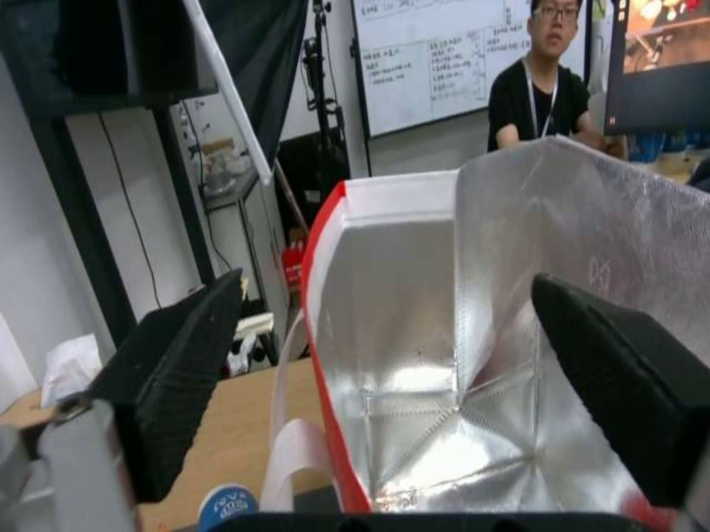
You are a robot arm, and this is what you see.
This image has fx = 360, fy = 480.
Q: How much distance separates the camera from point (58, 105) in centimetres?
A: About 65.2 cm
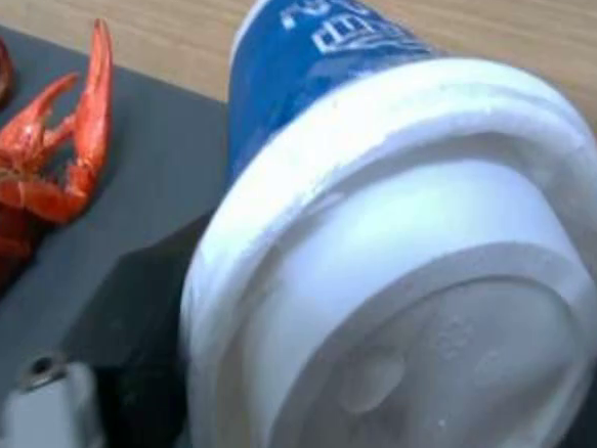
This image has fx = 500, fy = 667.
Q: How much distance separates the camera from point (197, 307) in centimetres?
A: About 8.9 cm
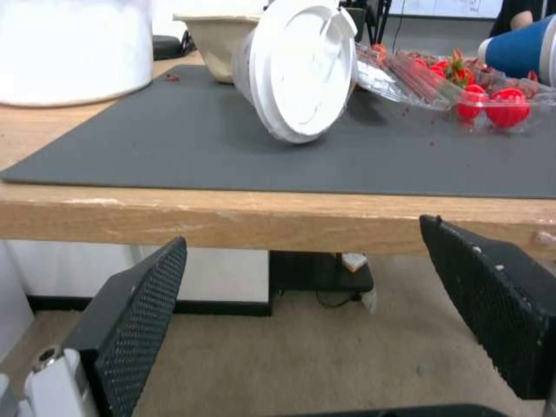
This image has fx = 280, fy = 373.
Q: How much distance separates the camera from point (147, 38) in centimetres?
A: About 36.5 cm
